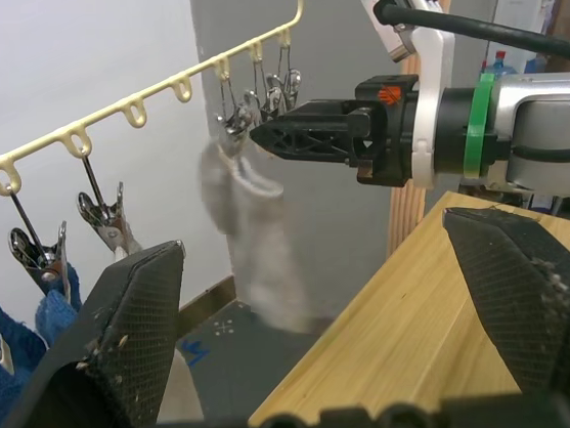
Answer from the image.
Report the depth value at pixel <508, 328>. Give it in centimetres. 7.8 centimetres
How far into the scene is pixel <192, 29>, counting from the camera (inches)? 40.4 inches
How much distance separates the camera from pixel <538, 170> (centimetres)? 19.4 centimetres
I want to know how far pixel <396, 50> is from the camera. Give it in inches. 9.0 inches
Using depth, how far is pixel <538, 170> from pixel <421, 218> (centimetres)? 36.7 centimetres
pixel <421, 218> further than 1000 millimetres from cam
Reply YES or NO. NO
